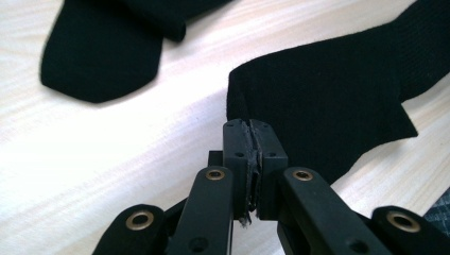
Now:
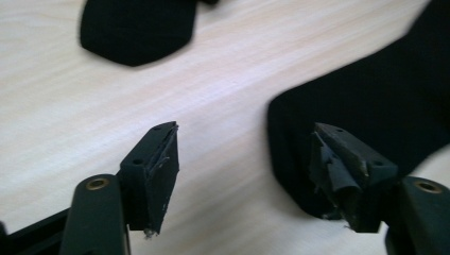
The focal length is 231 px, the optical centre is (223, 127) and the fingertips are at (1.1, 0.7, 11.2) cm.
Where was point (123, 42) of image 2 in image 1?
[87, 80]
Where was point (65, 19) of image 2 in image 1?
[26, 54]
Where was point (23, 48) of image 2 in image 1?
out of view
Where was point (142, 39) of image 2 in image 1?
[106, 77]
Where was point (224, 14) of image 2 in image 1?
[189, 51]
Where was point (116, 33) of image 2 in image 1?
[79, 70]
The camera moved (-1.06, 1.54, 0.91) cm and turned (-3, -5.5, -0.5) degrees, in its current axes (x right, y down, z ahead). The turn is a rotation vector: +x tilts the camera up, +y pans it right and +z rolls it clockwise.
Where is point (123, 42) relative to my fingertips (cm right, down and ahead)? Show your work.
In image 1: (87, 80)
Lens distortion: small
Without the rotation = (87, 80) rotated by (3, 5.5, 0.5) degrees = (114, 69)
Disparity in y = 69 - 42 = 27 px
Pixels from centre = 69 - 127 = -58 px
Depth = (focal length * move down - pixels from centre * move ahead) / disparity = (231 * 1.54 - (-58) * 0.91) / 27 = (355.74 - (-52.78)) / 27 = 408.52 / 27 = 15.1 cm
Right of the camera = (x - centre x) * depth / focal length = (123 - 223) * 15.1 / 231 = -6.5 cm
Down from the camera = (y - centre y) * depth / focal length = (42 - 127) * 15.1 / 231 = -5.6 cm
From the fingertips = (right, down, depth) - fingertips = (-6.5, -5.6, 15.1) - (1.1, 0.7, 11.2) = (-7.6, -6.3, 3.9) cm
Between the fingers? no
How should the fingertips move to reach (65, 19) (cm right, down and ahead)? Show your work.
In image 1: (26, 54)
Lens distortion: small
Without the rotation = (26, 54) rotated by (3, 5.5, 0.5) degrees = (59, 45)
Disparity in y = 45 - 19 = 26 px
Pixels from centre = 45 - 127 = -82 px
Depth = (focal length * move down - pixels from centre * move ahead) / disparity = (231 * 1.54 - (-82) * 0.91) / 26 = (355.74 - (-74.62)) / 26 = 430.36 / 26 = 16.6 cm
Right of the camera ~ -11.6 cm
Down from the camera ~ -7.8 cm
From the fingertips = (right, down, depth) - fingertips = (-11.6, -7.8, 16.6) - (1.1, 0.7, 11.2) = (-12.7, -8.5, 5.4) cm
Between the fingers? no
